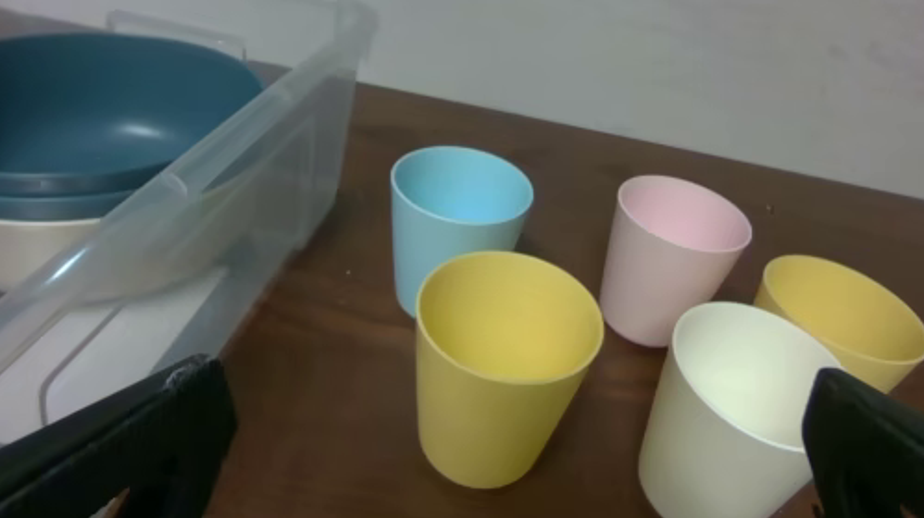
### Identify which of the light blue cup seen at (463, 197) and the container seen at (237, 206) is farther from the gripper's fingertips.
light blue cup

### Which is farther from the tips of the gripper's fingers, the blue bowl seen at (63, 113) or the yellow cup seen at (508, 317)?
blue bowl

